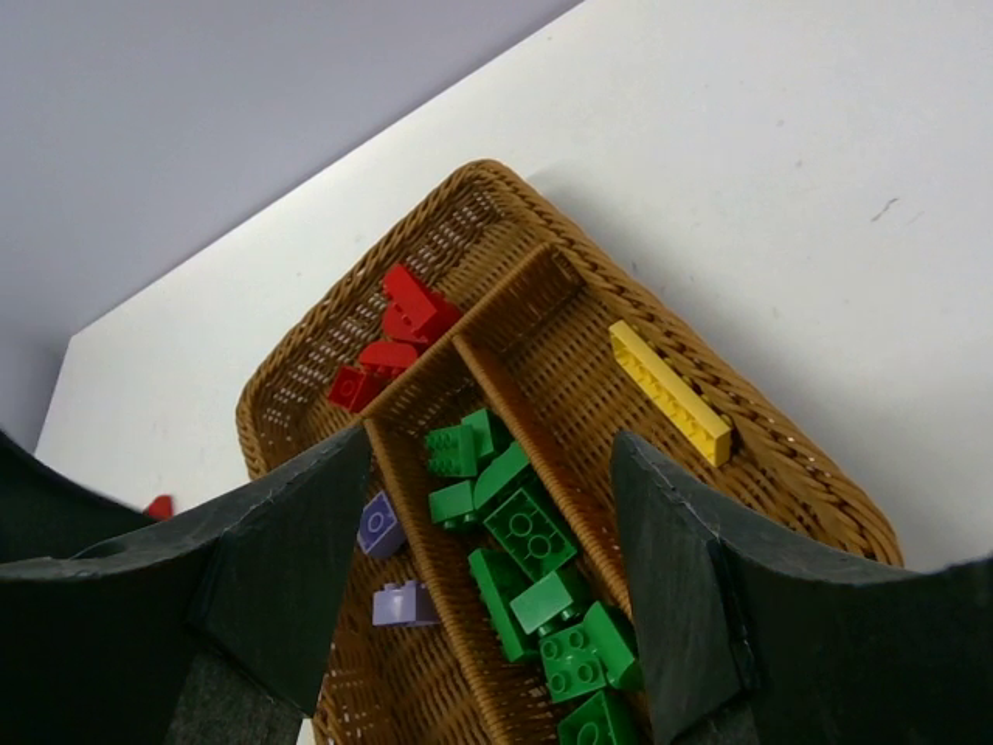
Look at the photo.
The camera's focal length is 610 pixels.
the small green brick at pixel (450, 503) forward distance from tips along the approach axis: 91 mm
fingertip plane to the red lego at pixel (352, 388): 207 mm
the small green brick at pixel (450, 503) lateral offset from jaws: Left: 30 mm
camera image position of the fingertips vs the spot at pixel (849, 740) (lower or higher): Higher
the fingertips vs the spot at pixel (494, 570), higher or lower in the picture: Higher
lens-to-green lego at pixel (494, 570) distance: 342 mm
